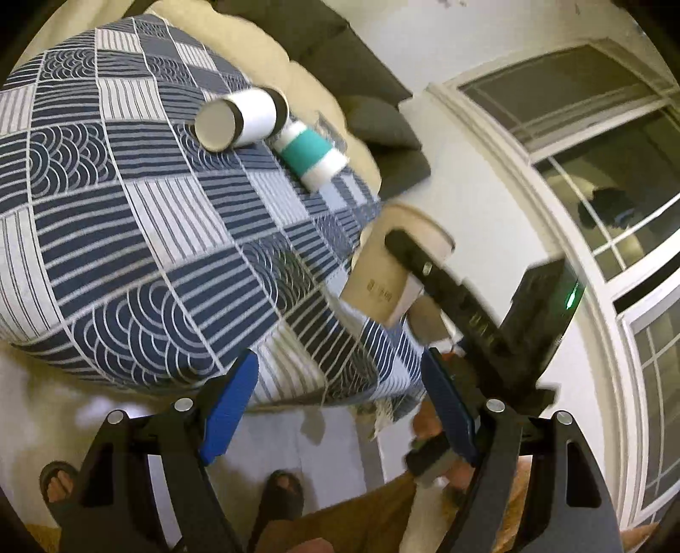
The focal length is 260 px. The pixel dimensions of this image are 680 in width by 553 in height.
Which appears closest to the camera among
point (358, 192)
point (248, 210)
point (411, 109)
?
point (248, 210)

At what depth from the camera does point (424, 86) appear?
121.1cm

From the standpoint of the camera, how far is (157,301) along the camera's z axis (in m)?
0.129

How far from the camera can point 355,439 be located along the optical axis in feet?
2.790

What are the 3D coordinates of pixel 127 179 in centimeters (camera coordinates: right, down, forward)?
(-15.3, -7.6, 13.0)

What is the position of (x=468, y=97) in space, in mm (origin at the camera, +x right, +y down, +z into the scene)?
(697, -1030, 1041)

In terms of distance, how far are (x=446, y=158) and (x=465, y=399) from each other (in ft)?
3.945

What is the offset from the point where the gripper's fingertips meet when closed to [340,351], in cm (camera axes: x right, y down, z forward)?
(-0.1, 3.4, 13.5)

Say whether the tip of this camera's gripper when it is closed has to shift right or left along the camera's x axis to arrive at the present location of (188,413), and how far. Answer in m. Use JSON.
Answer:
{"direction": "left", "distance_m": 0.049}

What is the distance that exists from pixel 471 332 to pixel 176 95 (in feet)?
1.181

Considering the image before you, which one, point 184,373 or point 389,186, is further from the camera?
point 389,186

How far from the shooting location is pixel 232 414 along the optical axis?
3.30 inches

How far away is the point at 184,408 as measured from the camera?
0.069 meters

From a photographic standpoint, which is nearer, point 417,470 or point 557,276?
point 557,276

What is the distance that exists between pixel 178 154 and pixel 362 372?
0.945 ft

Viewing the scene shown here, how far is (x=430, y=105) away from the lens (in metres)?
1.173

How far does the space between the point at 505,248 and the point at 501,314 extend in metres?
0.231

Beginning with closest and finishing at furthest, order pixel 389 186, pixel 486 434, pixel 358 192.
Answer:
pixel 486 434, pixel 358 192, pixel 389 186

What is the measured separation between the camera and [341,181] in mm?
506

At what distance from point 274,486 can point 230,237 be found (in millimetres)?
608

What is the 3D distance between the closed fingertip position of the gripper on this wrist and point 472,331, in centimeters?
7.6

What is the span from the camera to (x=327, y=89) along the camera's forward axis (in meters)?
1.033

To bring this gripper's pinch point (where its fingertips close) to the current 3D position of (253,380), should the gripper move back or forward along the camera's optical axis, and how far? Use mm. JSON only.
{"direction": "back", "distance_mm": 25}

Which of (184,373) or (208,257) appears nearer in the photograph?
(184,373)

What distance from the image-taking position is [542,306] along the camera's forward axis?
0.144 meters

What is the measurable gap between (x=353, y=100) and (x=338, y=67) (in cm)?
23.3

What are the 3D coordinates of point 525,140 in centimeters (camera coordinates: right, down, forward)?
(79.5, -62.4, 79.7)
